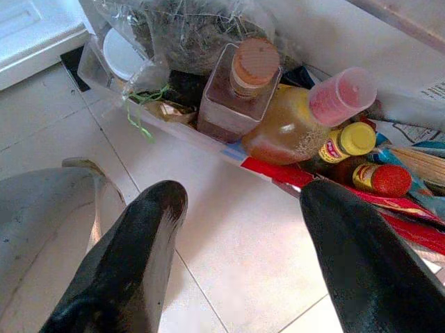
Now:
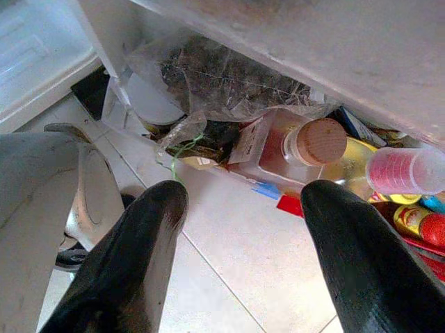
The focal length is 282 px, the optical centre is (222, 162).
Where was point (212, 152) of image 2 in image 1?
[179, 107]
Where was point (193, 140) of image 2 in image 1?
[159, 91]
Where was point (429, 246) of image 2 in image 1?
[378, 197]
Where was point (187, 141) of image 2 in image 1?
[153, 92]
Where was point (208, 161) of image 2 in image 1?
[172, 110]
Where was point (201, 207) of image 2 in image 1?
hidden
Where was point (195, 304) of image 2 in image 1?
hidden
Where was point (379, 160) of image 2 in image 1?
[316, 87]
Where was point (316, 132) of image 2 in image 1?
[248, 48]
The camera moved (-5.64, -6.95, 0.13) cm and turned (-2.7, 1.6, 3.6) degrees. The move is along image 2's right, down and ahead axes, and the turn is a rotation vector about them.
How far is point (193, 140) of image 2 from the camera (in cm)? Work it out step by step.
Match in image 1: (159, 91)
Lens distortion: small
With the camera's turn undone = (159, 91) rotated by (2.7, -1.6, -3.6) degrees = (145, 81)
Disparity in y = 81 − 140 = -59 px
Pixels from centre = 81 − 162 = -81 px
Depth = (focal length × move down − pixels from centre × move ahead) ÷ disparity = (282 × (-6.95) − (-81) × 0.13) ÷ (-59) = (-1959.9 − (-10.53)) ÷ (-59) = -1949.37 ÷ (-59) = 33.0 cm
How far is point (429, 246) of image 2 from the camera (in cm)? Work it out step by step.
Match in image 1: (378, 197)
Lens distortion: small
With the camera's turn undone = (378, 197) rotated by (2.7, -1.6, -3.6) degrees = (369, 174)
Disparity in y = 174 − 246 = -72 px
Pixels from centre = 174 − 162 = 12 px
Depth = (focal length × move down − pixels from centre × move ahead) ÷ disparity = (282 × (-6.95) − 12 × 0.13) ÷ (-72) = (-1959.9 − 1.56) ÷ (-72) = -1961.46 ÷ (-72) = 27.2 cm
